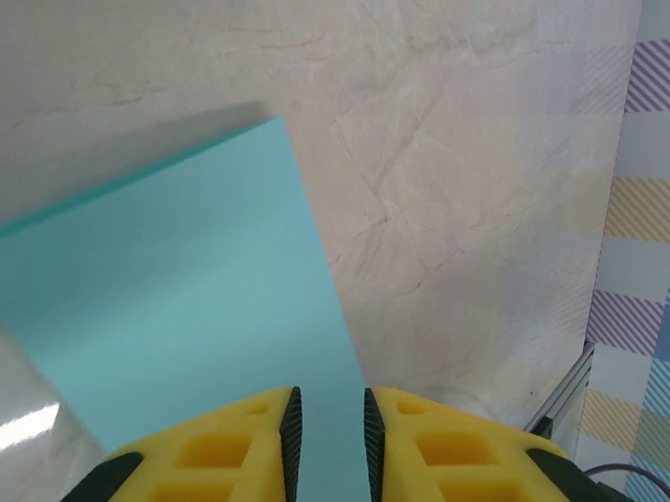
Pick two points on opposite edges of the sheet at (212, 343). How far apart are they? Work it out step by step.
Real size ≈ 10.3 cm
Opposite edges: (59, 392), (339, 304)
Size in pixels = √((339 - 59)² + (392 - 304)²) = 294 px
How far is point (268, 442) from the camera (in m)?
0.065
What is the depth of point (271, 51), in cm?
14.0
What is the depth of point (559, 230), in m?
0.408
